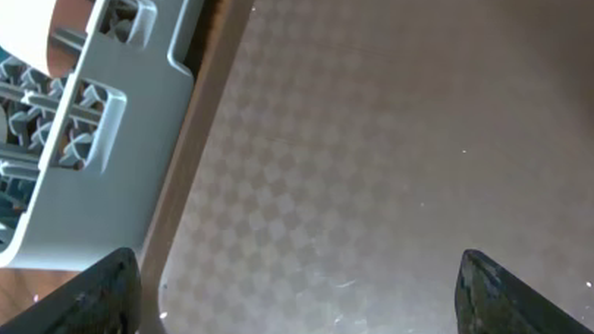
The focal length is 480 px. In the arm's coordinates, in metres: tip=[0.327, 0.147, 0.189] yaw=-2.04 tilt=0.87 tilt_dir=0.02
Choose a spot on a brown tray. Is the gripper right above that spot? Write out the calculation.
Brown tray: at (451, 90)
Spot straight below the gripper: (468, 277)
Gap right in the image ≈ 0.002 m
Gap up in the image ≈ 0.107 m
Image right, in the arm's axes = (cos(yaw), sin(yaw)) = (cos(-2.04), sin(-2.04)) = (-0.452, -0.892)
Image up, in the arm's axes = (-sin(yaw), cos(yaw)) = (0.892, -0.452)
Move = gap right × image right + gap up × image up = 0.002 × (-0.452, -0.892) + 0.107 × (0.892, -0.452) = (0.095, -0.050) m
New position = tip + move = (0.327, 0.147) + (0.095, -0.050) = (0.422, 0.097) m
Length of the move = √(0.095² + (-0.050)²) = 0.107 m
Lined up (within 0.02 m)? 0.107 ≥ 0.02, so no
